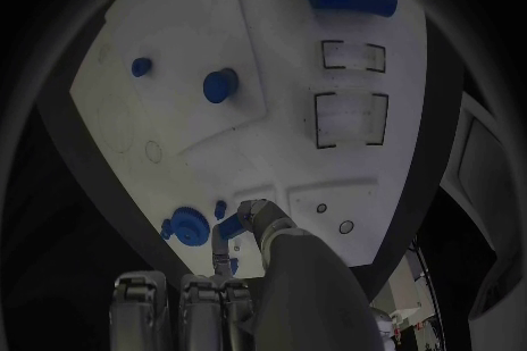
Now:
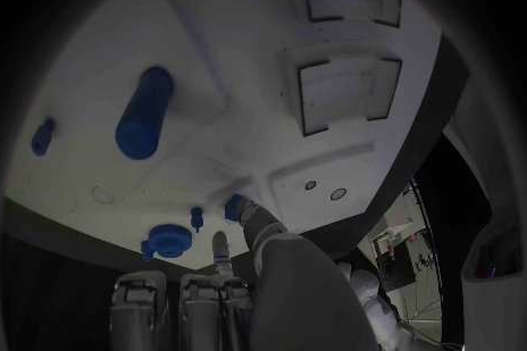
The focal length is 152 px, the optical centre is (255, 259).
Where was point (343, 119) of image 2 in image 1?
[347, 143]
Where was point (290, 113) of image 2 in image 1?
[309, 135]
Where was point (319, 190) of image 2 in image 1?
[329, 216]
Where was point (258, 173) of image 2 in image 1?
[279, 184]
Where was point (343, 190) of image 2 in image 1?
[351, 223]
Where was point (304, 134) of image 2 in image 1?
[317, 146]
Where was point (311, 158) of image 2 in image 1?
[324, 181]
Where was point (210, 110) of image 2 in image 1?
[256, 111]
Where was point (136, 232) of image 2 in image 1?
[164, 206]
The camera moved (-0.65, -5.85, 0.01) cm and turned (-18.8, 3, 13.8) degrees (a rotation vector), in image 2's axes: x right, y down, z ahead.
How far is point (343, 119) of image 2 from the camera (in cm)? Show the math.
In image 1: (347, 143)
Lens distortion: too large to triangulate
Estimated depth ≈ 7.8 cm
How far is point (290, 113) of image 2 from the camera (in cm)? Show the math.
In image 1: (309, 135)
Lens distortion: too large to triangulate
Estimated depth ≈ 8.8 cm
